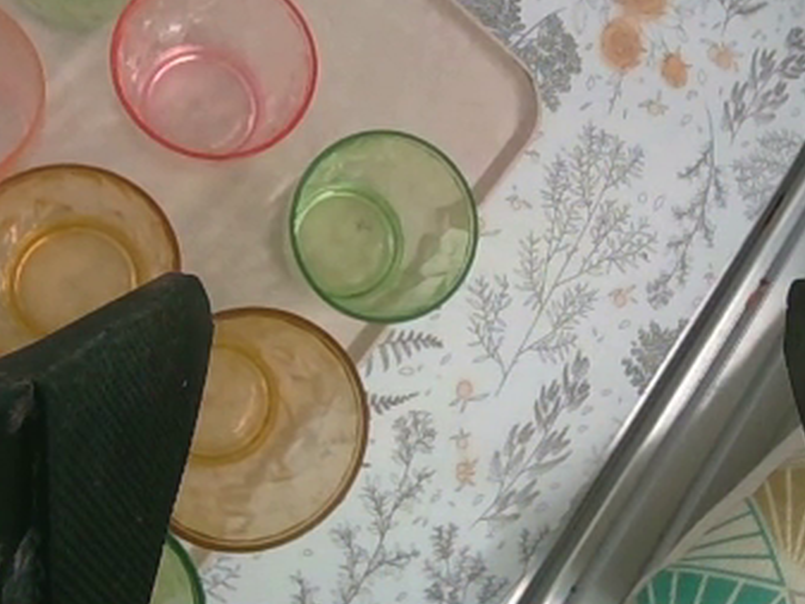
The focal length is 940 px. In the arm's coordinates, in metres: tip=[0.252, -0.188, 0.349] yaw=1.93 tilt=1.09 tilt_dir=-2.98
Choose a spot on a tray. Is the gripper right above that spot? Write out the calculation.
Tray: pixel (412, 48)
Spot straight below the gripper: (306, 326)
Error right in the picture ≈ 0.073 m
Error up in the picture ≈ 0.155 m
Picture right, in the arm's axes = (cos(yaw), sin(yaw)) = (cos(1.93), sin(1.93)) = (-0.352, 0.936)
Picture up, in the arm's axes = (-sin(yaw), cos(yaw)) = (-0.936, -0.352)
Move = error right × picture right + error up × picture up = 0.073 × (-0.352, 0.936) + 0.155 × (-0.936, -0.352) = (-0.171, 0.014) m
Goal = tip + move = (0.252, -0.188) + (-0.171, 0.014) = (0.081, -0.174) m
Length of the move = √((-0.171)² + 0.014²) = 0.172 m
Lined up (within 0.02 m)? 0.172 ≥ 0.02, so no
